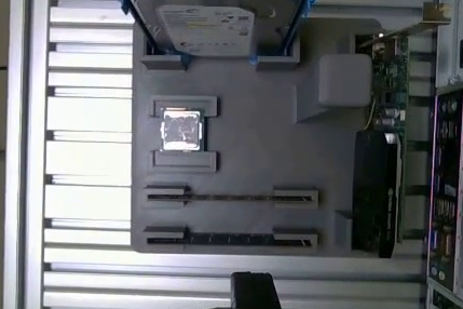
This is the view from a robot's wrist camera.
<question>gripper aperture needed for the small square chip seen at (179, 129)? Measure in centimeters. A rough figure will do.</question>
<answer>3 centimeters</answer>
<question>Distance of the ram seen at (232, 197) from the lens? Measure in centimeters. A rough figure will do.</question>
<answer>37 centimeters</answer>
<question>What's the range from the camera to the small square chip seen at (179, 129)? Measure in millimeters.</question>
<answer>360 millimeters</answer>
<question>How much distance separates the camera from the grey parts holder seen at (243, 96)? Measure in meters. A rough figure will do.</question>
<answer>0.37 meters</answer>
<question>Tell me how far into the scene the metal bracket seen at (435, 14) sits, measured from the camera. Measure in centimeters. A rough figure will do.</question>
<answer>25 centimeters</answer>
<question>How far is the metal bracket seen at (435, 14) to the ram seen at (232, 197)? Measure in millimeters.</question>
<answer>206 millimeters</answer>
